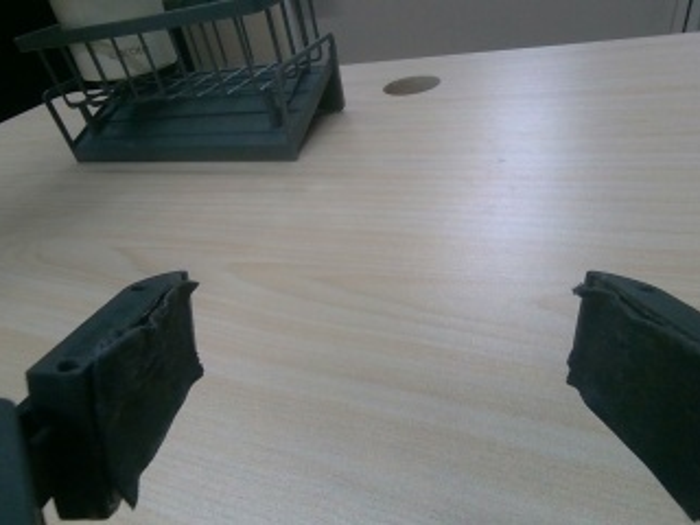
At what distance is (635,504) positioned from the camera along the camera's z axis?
124 millimetres

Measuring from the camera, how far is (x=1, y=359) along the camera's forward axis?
21.1 cm

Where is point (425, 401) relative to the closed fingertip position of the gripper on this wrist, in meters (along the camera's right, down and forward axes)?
(0.019, 0.040, 0.047)

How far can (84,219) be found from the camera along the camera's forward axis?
0.31 m

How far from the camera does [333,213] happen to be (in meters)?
0.27

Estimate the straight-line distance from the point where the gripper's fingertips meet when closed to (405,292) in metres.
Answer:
0.09

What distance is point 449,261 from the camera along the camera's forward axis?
216 millimetres

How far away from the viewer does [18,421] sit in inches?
2.28

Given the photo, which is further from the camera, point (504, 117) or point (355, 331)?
point (504, 117)

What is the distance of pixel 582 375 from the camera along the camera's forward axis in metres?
0.09

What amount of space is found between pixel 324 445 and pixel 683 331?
0.362 feet

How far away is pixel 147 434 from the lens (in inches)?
2.92

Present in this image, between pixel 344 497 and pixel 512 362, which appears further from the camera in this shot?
pixel 512 362

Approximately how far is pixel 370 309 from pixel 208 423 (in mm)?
77

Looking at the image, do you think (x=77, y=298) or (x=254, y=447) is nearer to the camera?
(x=254, y=447)

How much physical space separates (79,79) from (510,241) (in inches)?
14.05

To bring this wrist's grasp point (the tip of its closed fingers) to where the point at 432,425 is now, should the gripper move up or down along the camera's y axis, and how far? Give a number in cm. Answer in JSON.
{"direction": "down", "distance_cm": 4.5}

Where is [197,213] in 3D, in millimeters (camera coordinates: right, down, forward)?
(-95, -31, 293)

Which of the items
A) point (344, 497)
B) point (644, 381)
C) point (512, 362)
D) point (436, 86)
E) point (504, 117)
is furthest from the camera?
point (436, 86)

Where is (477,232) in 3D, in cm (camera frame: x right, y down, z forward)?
(6.1, -1.4, 23.0)

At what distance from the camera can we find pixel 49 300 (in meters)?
0.24

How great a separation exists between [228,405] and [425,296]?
89 millimetres

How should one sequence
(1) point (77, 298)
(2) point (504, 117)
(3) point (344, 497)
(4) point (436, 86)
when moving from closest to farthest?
(3) point (344, 497), (1) point (77, 298), (2) point (504, 117), (4) point (436, 86)

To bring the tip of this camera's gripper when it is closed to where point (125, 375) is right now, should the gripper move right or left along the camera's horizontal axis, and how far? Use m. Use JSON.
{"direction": "left", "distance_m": 0.038}

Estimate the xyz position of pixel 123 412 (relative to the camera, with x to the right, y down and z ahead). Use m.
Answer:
(-0.033, 0.022, 0.067)

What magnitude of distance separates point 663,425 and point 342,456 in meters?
0.10
